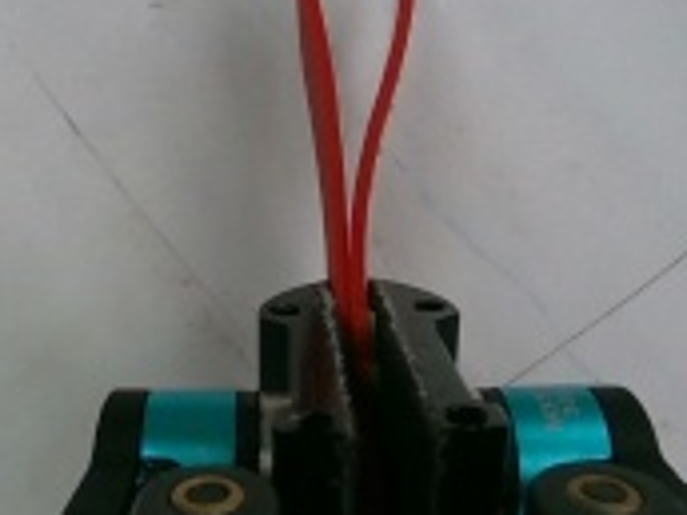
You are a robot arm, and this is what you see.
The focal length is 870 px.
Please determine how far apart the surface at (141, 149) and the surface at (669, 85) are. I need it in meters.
0.085 m

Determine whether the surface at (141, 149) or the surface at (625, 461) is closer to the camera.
the surface at (625, 461)

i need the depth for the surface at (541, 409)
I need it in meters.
0.085 m

